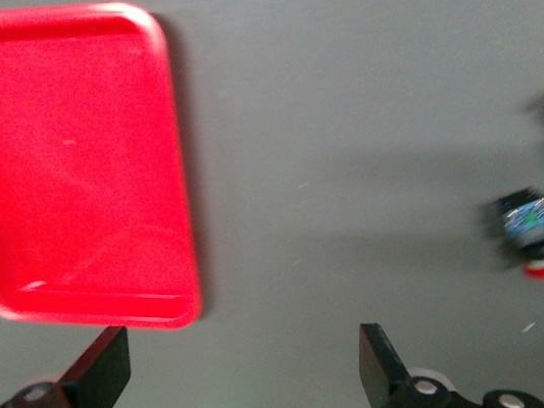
What's the depth of the red tray @ (63, 156) in this frame in cm? Roughly is fine.
Answer: roughly 41 centimetres
distance camera the point at (199, 10)
[cm] Roughly is fine.
Answer: roughly 34 centimetres
Tell me if the point at (259, 24) is nearer to the camera than 70 centimetres. Write 1 for yes and 0 for no.
Answer: 1
Along the viewing direction, how far away is the point at (36, 219) in cm? Roughly is fine.
Answer: roughly 44 centimetres
If I'm looking through this camera, how far away is the point at (235, 103) in cm? Roughly is fine.
Answer: roughly 37 centimetres
Give me the depth of the point at (200, 294). [cm] Roughly is fine.
Answer: roughly 45 centimetres
Checking: how far is the point at (342, 282) from the red tray @ (63, 156) in cm? Roughly is fine.
Answer: roughly 32 centimetres
How far is the point at (30, 27) from where the picture was taken in cm? Roughly is fine.
Answer: roughly 35 centimetres
